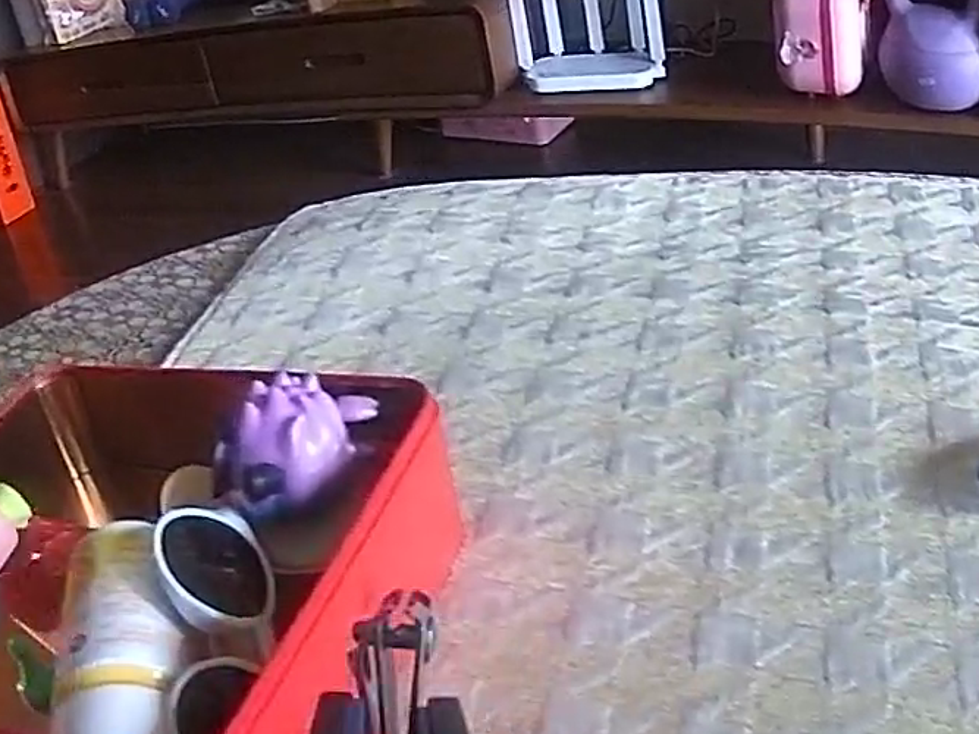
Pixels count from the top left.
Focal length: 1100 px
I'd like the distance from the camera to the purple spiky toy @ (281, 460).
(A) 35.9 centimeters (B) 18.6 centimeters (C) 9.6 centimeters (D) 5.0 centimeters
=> A
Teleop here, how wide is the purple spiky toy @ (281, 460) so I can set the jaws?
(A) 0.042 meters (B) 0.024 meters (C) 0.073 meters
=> A
